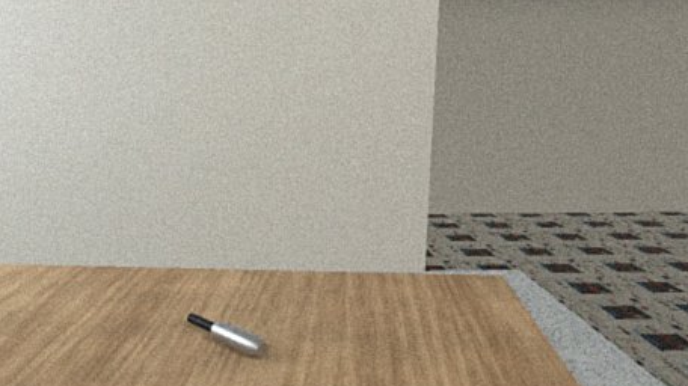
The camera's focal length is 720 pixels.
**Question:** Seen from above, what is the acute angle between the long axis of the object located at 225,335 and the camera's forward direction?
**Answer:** Roughly 46 deg.

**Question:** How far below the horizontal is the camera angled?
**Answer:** Roughly 10 deg.

